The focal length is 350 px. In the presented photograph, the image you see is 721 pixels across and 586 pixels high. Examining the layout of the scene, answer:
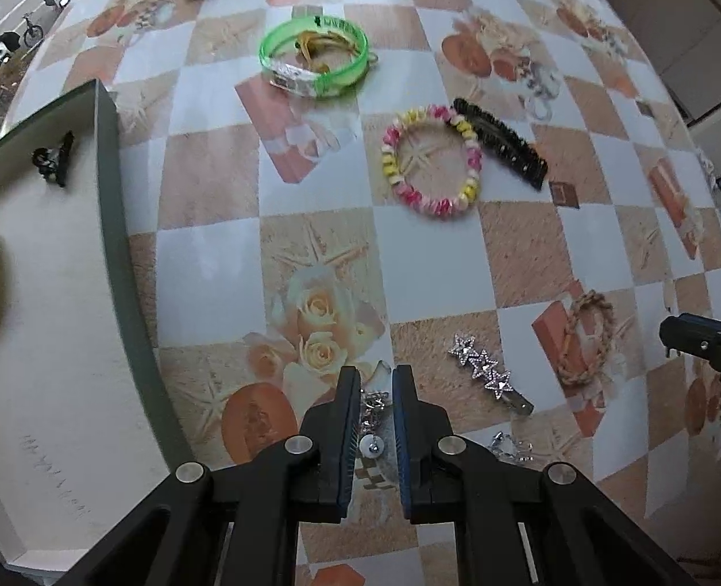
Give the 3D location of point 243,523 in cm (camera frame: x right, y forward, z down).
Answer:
(-2.1, 5.1, 4.1)

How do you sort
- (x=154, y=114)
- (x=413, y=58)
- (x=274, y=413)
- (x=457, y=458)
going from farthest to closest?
(x=413, y=58) → (x=154, y=114) → (x=274, y=413) → (x=457, y=458)

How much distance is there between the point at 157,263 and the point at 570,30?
453 mm

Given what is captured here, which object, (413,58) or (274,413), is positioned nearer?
(274,413)

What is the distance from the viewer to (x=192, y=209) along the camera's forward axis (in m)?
0.187

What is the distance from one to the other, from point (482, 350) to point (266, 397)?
121mm

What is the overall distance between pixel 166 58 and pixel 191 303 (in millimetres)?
200

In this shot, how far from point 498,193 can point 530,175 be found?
0.100ft

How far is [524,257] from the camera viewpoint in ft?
0.670

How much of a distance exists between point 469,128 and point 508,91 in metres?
0.079

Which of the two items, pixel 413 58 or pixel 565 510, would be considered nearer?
pixel 565 510

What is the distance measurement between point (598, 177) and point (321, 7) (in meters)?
0.269

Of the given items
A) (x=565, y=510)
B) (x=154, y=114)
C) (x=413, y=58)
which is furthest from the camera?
(x=413, y=58)

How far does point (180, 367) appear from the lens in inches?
6.77

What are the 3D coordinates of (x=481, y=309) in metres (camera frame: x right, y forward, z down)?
(0.069, 0.196, 0.010)

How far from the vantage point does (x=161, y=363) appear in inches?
6.72

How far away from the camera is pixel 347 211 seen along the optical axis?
197mm

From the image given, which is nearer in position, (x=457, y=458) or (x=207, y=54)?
(x=457, y=458)

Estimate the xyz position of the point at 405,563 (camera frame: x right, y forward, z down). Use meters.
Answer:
(0.025, 0.164, 0.161)

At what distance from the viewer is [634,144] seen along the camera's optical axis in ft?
0.784

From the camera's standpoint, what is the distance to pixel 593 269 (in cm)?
20.9

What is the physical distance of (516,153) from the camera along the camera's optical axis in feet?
0.688

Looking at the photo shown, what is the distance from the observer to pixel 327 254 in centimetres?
19.1
